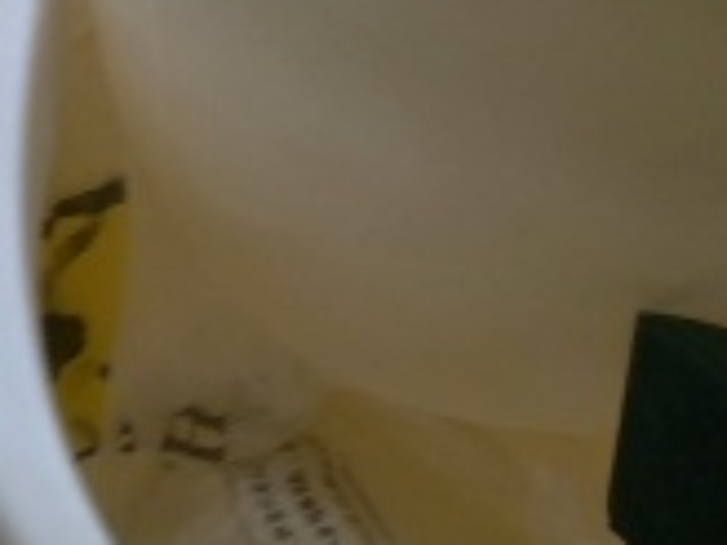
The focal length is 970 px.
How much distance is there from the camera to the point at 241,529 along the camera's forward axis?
22.7 cm

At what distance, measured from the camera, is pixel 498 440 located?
25.1 centimetres

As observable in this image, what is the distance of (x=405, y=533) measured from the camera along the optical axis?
0.23 m

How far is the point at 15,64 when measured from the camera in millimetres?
90

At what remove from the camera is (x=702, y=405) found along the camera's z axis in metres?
0.10

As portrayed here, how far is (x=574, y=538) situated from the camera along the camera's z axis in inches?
9.40

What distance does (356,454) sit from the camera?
243 millimetres

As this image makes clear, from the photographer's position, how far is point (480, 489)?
0.24 metres

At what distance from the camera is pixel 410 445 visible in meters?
0.25
